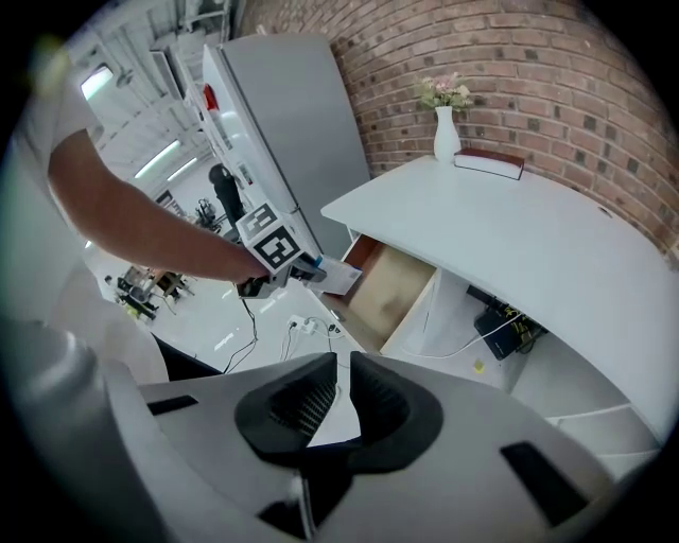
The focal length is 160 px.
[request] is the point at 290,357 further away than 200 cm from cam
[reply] No.
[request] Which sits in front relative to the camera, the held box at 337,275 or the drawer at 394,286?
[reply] The held box.
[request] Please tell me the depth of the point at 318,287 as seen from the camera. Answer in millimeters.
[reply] 378 mm.
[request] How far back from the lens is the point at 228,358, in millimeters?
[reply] 1186 mm.
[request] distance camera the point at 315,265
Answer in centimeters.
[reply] 34.4 cm.
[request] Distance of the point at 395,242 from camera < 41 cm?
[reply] Yes.
